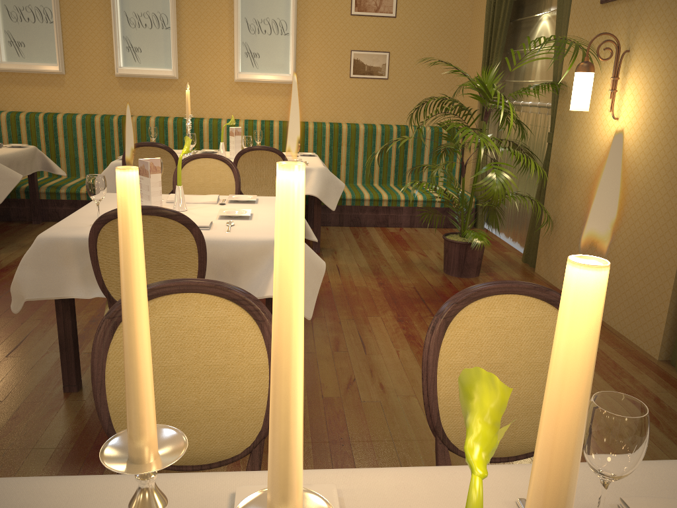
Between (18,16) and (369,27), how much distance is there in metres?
3.70

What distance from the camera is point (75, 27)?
6.15m

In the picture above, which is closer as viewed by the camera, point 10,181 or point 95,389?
point 95,389

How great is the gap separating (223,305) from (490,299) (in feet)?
2.12

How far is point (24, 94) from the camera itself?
628 centimetres

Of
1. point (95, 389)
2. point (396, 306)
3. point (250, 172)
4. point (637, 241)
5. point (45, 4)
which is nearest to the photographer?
point (95, 389)

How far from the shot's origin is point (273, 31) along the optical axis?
6419mm

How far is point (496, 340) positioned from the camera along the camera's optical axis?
143cm

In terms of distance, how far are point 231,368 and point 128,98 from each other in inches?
227

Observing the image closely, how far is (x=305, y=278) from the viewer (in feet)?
8.58

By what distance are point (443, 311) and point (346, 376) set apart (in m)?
1.63

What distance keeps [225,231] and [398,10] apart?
4717mm

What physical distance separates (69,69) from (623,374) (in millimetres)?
5997

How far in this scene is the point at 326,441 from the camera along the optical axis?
7.90 feet

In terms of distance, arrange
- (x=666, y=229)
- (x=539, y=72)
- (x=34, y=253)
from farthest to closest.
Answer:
(x=539, y=72) → (x=666, y=229) → (x=34, y=253)

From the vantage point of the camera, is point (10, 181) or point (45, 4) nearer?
point (10, 181)

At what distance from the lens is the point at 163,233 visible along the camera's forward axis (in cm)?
221

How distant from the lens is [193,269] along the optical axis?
2299 mm

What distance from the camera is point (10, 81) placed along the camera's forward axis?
20.4 feet

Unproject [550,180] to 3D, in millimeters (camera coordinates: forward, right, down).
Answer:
(4615, 1668, -575)

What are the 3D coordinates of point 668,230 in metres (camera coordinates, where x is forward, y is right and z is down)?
(3.22, 1.81, -0.13)

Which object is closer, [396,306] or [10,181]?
[396,306]

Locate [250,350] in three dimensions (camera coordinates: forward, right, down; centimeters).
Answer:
(137, -20, 23)
